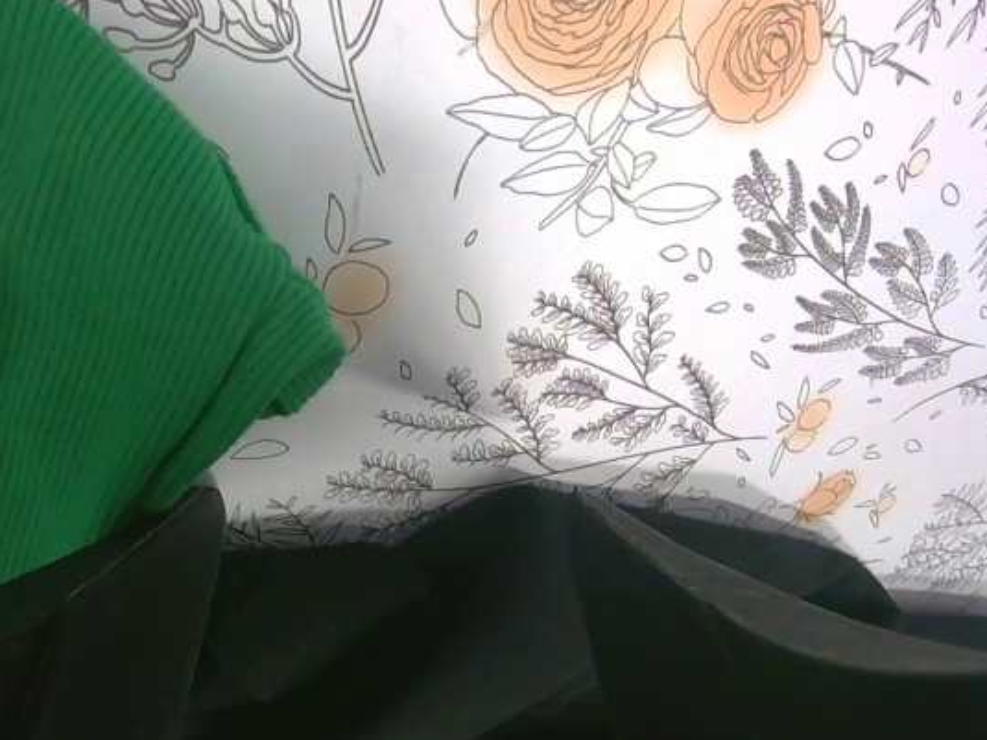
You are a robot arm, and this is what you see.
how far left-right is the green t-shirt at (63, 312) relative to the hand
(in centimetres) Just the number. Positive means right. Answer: -4.2
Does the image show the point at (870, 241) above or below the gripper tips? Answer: above
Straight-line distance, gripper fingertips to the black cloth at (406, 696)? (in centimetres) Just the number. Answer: 5.5
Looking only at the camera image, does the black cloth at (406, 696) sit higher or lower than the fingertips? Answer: lower
